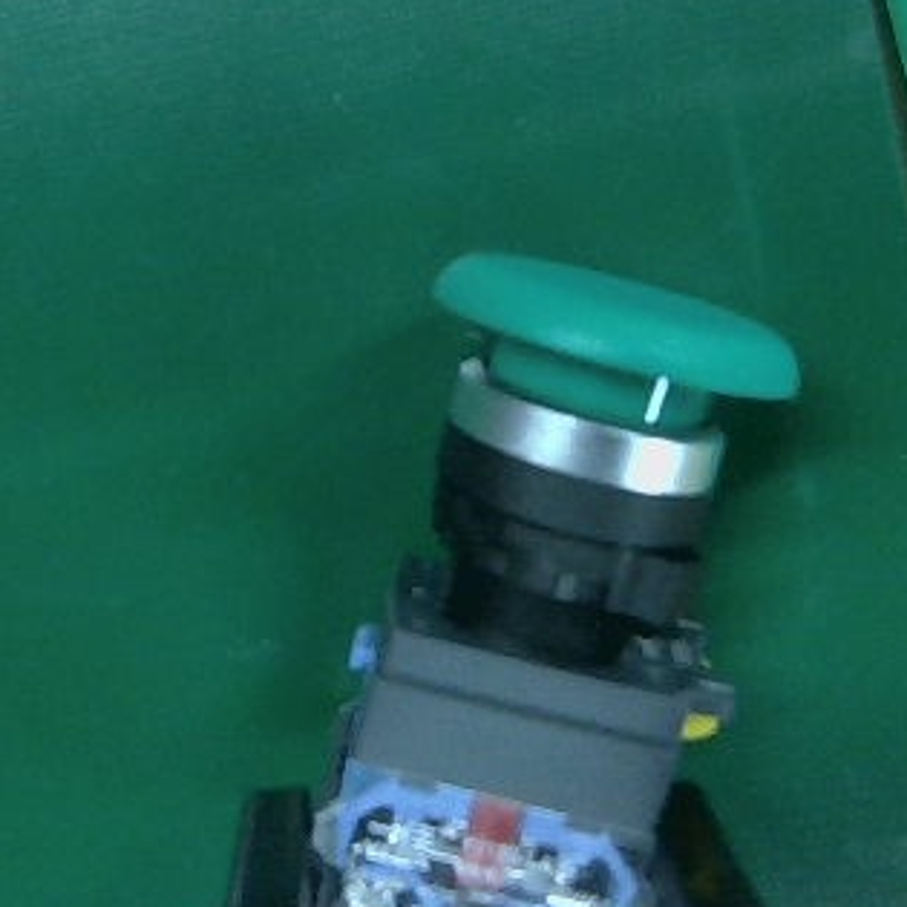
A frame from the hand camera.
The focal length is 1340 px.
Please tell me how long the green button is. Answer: 1.4in
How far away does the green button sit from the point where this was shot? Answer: 5.0in
